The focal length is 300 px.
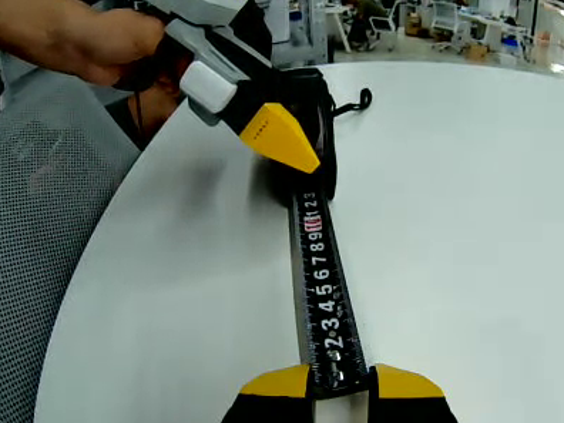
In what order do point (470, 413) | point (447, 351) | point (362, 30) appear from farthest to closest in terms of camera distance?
point (362, 30) → point (447, 351) → point (470, 413)

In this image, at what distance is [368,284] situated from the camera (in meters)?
0.156

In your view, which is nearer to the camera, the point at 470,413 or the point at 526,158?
the point at 470,413

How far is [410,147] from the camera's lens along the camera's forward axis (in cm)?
25.7

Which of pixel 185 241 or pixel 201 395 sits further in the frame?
pixel 185 241

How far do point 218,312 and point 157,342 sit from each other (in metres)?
0.041

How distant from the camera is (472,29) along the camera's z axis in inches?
117.50

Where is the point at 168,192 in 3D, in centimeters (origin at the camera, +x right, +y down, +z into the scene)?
(-10.4, -1.7, 26.2)

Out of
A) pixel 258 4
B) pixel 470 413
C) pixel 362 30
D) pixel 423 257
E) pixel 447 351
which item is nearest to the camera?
pixel 470 413

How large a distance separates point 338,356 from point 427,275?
76 mm

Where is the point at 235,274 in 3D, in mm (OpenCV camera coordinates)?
(-28, 37, 177)

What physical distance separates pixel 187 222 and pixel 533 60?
5.215 m

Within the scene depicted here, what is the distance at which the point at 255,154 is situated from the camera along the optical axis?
0.952 feet

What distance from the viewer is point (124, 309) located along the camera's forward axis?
0.167 metres

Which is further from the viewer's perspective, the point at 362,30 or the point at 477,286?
the point at 362,30

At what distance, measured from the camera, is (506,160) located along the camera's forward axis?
22.5cm

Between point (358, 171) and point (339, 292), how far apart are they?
12.7cm

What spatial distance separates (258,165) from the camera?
0.895 feet

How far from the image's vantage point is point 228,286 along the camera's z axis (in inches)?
6.71

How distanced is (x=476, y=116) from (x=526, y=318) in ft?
0.920

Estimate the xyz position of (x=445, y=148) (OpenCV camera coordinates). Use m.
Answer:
(0.151, -0.061, 0.249)

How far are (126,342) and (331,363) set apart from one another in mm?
121

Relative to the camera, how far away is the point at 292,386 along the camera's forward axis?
0.280 ft
